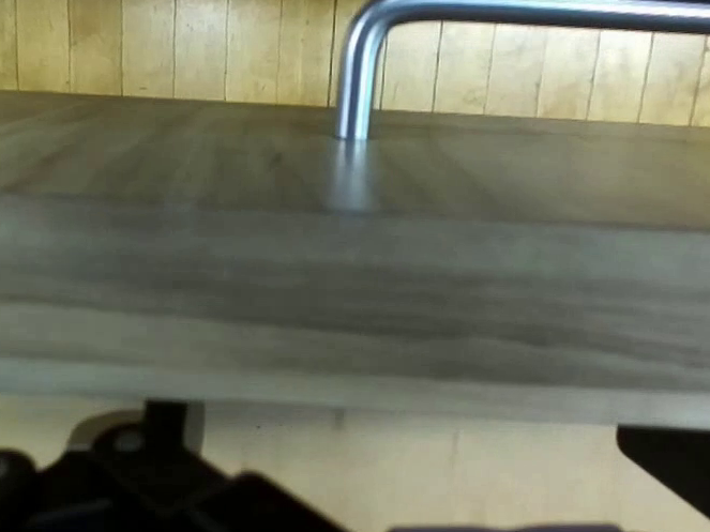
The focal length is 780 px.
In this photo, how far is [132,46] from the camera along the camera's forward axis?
2.769ft

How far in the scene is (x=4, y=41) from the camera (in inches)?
32.59

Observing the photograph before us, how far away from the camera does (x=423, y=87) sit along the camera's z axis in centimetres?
89.9

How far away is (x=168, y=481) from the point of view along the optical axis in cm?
10.1

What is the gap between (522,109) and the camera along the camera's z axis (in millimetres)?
918

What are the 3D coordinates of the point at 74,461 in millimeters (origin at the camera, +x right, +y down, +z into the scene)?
(-41, 29, 111)

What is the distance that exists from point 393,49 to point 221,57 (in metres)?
0.19

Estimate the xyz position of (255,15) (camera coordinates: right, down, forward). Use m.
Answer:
(-0.110, -0.274, 0.851)

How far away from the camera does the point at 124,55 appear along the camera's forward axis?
33.30 inches

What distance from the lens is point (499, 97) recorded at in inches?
35.88

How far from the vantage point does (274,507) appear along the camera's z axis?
0.09 metres

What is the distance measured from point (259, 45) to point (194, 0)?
8.5cm

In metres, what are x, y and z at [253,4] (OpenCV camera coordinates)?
(-0.112, -0.285, 0.848)

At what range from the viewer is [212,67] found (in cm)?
86.0

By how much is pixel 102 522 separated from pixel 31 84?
844mm
